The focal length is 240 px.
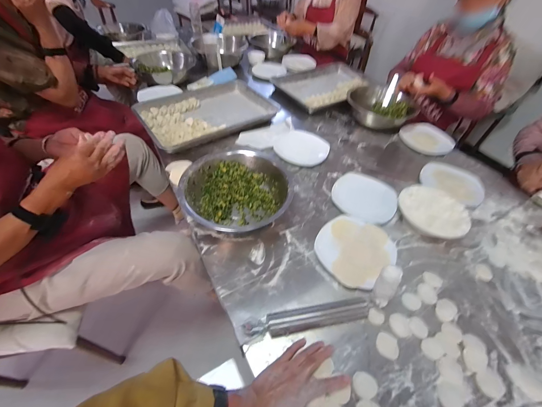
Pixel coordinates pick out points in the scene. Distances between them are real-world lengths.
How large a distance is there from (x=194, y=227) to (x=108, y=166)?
23.9cm

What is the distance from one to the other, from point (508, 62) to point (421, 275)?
107.3cm

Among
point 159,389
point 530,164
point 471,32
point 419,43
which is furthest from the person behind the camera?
point 419,43

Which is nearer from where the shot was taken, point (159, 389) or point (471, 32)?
point (159, 389)

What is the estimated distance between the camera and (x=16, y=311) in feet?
1.845

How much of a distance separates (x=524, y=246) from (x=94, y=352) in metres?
1.557

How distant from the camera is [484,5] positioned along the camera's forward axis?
919 mm

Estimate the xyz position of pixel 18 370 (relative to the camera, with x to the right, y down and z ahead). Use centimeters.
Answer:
(-94.5, 62.6, 90.3)

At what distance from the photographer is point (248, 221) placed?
64.5 cm

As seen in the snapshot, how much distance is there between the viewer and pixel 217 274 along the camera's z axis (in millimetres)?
552

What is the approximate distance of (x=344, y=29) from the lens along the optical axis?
1472 millimetres

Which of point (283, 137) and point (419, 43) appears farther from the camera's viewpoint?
point (419, 43)

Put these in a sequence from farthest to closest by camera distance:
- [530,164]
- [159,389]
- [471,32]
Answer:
1. [471,32]
2. [530,164]
3. [159,389]

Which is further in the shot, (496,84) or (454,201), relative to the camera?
(496,84)

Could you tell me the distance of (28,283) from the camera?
1.759 feet

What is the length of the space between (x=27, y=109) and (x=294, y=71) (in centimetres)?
118.0

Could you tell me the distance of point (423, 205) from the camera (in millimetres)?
660

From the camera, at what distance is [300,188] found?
746 millimetres

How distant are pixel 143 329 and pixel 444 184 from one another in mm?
1335

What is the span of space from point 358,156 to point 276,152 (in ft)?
0.997

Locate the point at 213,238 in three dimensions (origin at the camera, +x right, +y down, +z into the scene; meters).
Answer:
(-0.149, 0.090, 0.628)

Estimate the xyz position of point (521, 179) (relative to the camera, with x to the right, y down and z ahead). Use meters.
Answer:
(0.815, -0.079, 0.783)

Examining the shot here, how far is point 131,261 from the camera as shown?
57.3 centimetres
